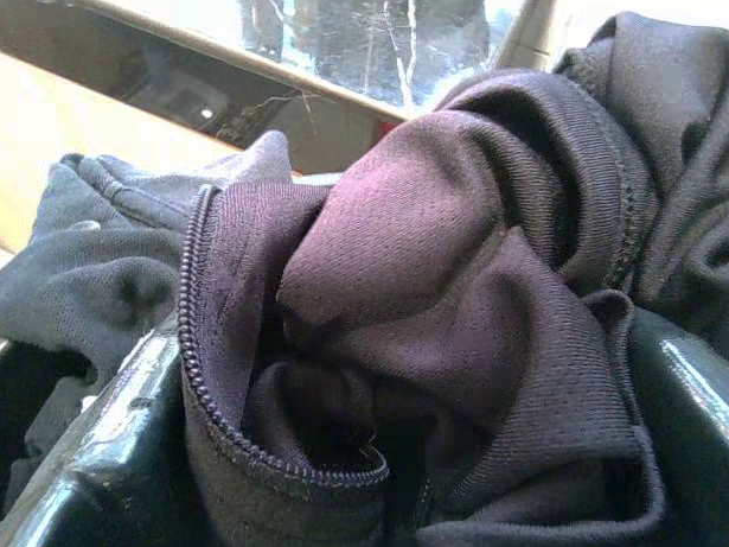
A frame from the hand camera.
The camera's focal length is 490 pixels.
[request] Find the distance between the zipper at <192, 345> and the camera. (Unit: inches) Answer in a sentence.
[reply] The camera is 2.5 inches from the zipper at <192, 345>.
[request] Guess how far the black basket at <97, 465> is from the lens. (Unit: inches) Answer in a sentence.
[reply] It's about 2.2 inches away.
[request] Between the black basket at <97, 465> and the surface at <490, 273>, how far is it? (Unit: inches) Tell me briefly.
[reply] Approximately 2.3 inches.
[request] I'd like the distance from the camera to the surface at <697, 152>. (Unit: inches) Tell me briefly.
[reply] Looks like 3.3 inches.
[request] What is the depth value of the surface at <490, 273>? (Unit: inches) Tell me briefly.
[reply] 3.0 inches from the camera.
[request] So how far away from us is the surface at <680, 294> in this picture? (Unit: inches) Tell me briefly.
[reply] Roughly 3.3 inches from the viewpoint.
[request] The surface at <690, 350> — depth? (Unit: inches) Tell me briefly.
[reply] Looks like 2.8 inches.
